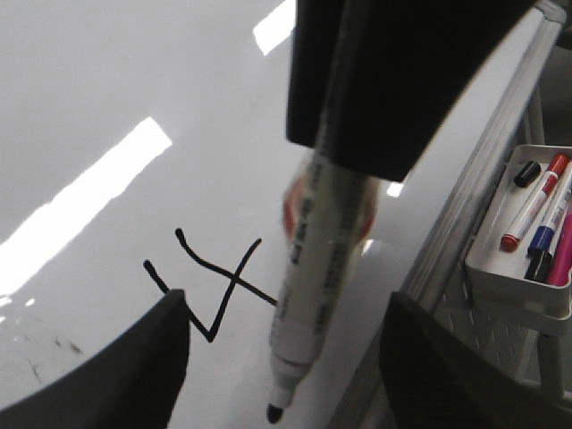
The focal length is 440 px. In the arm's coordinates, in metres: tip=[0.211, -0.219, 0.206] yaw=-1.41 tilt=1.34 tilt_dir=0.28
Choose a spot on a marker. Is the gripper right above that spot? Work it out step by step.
Marker: pixel (317, 295)
Going straight down, the gripper lands at: (295, 338)
Offset right in the picture ~ 0.010 m
Offset up in the picture ~ 0.005 m
Picture right, in the arm's axes = (cos(yaw), sin(yaw)) = (cos(-1.41), sin(-1.41)) = (0.160, -0.987)
Picture up, in the arm's axes = (-sin(yaw), cos(yaw)) = (0.987, 0.160)
Move = offset right * picture right + offset up * picture up = 0.010 * (0.160, -0.987) + 0.005 * (0.987, 0.160) = (0.007, -0.009) m
Target = tip + move = (0.211, -0.219) + (0.007, -0.009) = (0.218, -0.228) m
Length of the move = sqrt(0.007**2 + (-0.009)**2) = 0.011 m
Lined up (within 0.02 m)? 0.011 < 0.02, so yes
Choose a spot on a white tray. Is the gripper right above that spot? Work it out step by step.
White tray: pixel (497, 268)
Going straight down, the gripper lands at: (295, 338)
Offset right in the picture ~ 0.105 m
Offset up in the picture ~ 0.230 m
Picture right, in the arm's axes = (cos(yaw), sin(yaw)) = (cos(-1.41), sin(-1.41)) = (0.160, -0.987)
Picture up, in the arm's axes = (-sin(yaw), cos(yaw)) = (0.987, 0.160)
Move = offset right * picture right + offset up * picture up = 0.105 * (0.160, -0.987) + 0.230 * (0.987, 0.160) = (0.244, -0.067) m
Target = tip + move = (0.211, -0.219) + (0.244, -0.067) = (0.455, -0.286) m
Length of the move = sqrt(0.244**2 + (-0.067)**2) = 0.253 m
Lined up (within 0.02 m)? 0.253 >= 0.02, so no
